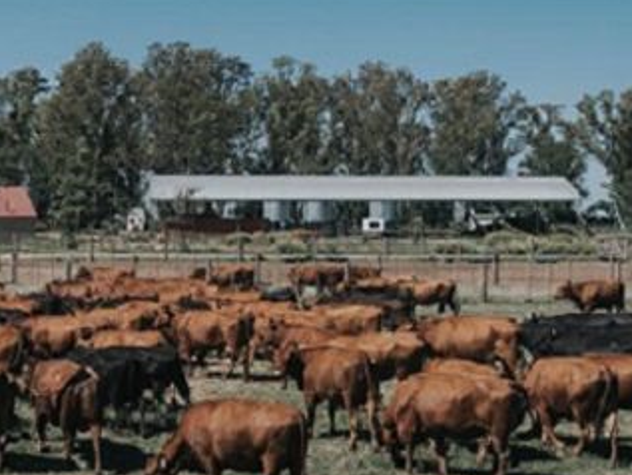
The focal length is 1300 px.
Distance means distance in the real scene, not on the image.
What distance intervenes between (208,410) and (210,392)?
27.0 feet

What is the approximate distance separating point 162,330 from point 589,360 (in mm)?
9132

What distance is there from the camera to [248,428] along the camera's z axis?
12.8m

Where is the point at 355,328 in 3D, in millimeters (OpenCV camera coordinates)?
(718, 1653, 23927)

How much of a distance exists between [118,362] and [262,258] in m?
34.6

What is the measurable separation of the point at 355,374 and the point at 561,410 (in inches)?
102

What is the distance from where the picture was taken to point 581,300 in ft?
116

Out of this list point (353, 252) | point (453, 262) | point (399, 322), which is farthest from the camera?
point (353, 252)

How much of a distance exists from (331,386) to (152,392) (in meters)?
3.37

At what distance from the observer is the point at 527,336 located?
2228cm

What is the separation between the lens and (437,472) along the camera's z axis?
15.3m

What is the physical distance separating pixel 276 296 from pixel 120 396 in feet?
50.7

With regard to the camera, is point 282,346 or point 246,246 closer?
point 282,346

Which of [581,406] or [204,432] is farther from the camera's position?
[581,406]

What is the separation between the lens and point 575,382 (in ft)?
53.4

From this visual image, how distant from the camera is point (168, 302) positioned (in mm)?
27970

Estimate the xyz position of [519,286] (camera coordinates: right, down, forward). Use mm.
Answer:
(6795, 1632, 44517)

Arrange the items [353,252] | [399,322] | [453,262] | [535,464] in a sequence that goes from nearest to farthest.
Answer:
[535,464] → [399,322] → [453,262] → [353,252]

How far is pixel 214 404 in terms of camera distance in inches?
517

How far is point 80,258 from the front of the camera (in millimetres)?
52435

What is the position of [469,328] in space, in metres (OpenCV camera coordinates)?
(2.49, 1.48, 21.57)

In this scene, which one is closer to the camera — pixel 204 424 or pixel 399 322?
pixel 204 424

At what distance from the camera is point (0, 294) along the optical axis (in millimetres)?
28416
